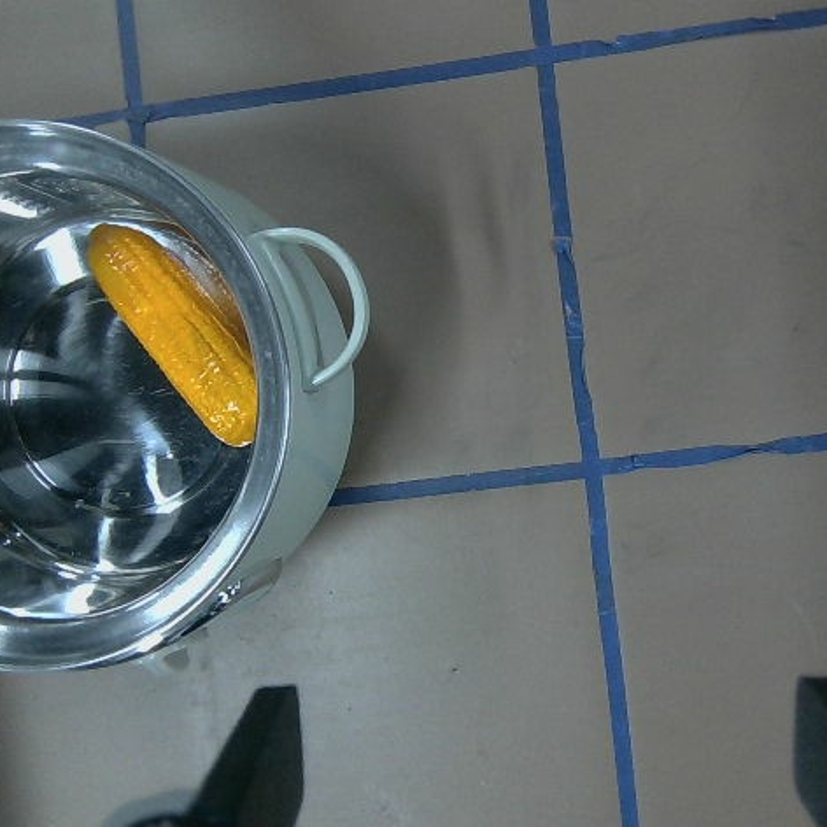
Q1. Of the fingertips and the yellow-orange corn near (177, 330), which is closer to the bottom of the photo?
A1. the fingertips

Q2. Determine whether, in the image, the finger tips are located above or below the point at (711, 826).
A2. above

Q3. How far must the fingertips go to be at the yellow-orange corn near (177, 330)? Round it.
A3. about 31 cm

